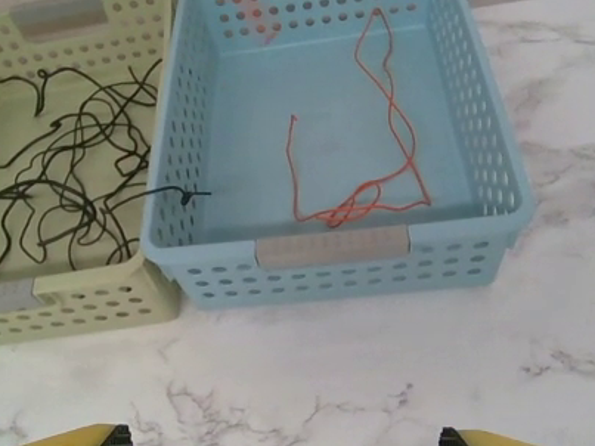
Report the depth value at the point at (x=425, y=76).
48 centimeters
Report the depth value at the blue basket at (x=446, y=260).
33 centimeters
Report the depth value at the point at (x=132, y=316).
37 centimeters
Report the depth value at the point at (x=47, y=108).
53 centimeters
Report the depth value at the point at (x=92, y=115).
51 centimeters
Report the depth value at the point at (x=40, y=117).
52 centimeters
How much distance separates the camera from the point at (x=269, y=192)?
43 centimeters
